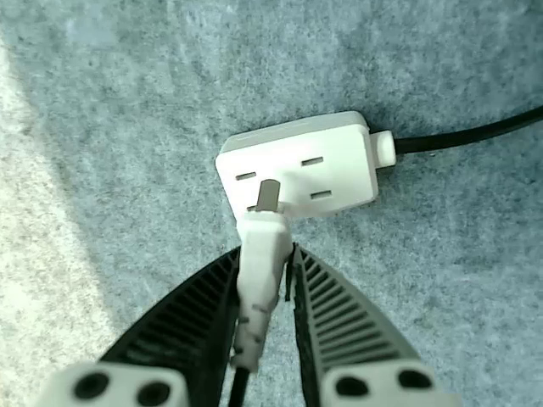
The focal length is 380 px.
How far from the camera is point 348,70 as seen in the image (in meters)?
0.13

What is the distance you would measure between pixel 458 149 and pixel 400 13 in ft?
0.17

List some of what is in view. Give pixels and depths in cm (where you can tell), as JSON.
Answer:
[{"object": "grey carpet", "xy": [442, 323], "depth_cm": 16.9}, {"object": "white rectangular outlet block", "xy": [298, 166], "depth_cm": 12.4}, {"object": "black cord", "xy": [475, 134]}]

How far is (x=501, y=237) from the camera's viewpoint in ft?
0.49

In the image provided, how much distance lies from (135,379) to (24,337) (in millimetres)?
172

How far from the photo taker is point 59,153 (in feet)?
0.52

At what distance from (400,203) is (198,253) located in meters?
0.09

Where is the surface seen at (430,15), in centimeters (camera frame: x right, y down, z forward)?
(5.1, -6.0, 12.4)

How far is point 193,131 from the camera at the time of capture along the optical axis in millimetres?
148

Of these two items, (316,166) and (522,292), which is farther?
(522,292)

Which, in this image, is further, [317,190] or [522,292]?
[522,292]

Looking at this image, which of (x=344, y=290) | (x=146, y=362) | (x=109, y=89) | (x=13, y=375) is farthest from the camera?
(x=13, y=375)

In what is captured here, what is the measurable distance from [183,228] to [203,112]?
5.1 cm

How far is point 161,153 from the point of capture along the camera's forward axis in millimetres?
153

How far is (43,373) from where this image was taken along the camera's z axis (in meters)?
0.21

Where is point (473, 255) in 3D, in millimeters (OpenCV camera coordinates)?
(81, 21, 155)

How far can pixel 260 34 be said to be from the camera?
5.20 inches

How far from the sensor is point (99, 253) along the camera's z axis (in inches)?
6.93
